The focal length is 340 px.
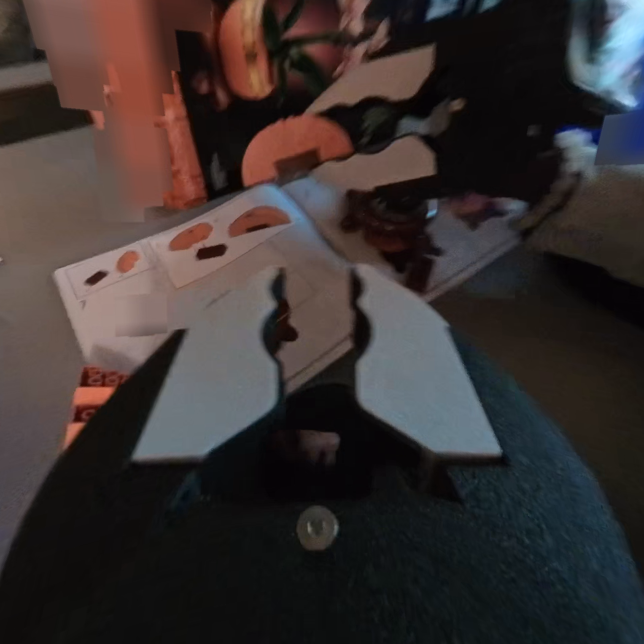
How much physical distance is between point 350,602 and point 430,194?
0.678 feet

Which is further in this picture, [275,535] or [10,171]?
[10,171]

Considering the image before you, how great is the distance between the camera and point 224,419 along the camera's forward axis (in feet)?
0.24

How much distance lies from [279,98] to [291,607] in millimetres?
311

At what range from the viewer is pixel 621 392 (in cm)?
23.3

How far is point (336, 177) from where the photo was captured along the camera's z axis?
230mm

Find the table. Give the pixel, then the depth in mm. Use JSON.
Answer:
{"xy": [0, 369], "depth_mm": 207}

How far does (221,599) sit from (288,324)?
194 millimetres

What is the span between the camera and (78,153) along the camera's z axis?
0.32m

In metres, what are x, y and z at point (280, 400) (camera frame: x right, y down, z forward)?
(-0.009, 0.016, 0.076)

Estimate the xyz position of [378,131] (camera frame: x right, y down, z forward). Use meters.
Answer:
(0.058, -0.199, 0.335)

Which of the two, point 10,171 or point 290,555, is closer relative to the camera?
point 290,555

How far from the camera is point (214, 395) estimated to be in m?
0.08

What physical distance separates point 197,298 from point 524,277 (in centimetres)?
26.2

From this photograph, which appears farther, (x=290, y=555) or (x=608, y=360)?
(x=608, y=360)

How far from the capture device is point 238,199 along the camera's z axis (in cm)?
29.5

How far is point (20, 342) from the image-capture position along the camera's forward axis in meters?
0.22

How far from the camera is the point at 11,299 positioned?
9.15 inches
